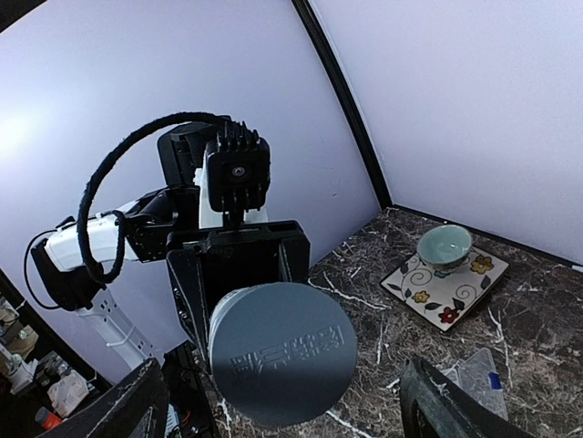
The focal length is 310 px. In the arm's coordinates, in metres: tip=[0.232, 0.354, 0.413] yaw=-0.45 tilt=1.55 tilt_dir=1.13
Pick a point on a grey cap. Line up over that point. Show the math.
Grey cap: pixel (282, 339)
Spot straight below the gripper: (284, 378)
Error right in the image: about 0.004 m
Error up in the image: about 0.008 m
Image right, in the arm's axes = (cos(yaw), sin(yaw)) = (cos(-0.45), sin(-0.45)) = (0.900, -0.435)
Image up, in the arm's axes = (-sin(yaw), cos(yaw)) = (0.435, 0.900)
Move = error right * image right + error up * image up = 0.004 * (0.900, -0.435) + 0.008 * (0.435, 0.900) = (0.007, 0.005) m
New position = tip + move = (0.232, 0.354) + (0.007, 0.005) = (0.239, 0.359) m
Length of the move = sqrt(0.007^2 + 0.005^2) = 0.009 m
Lined up before the move (within 0.02 m)? 0.009 < 0.02, so yes
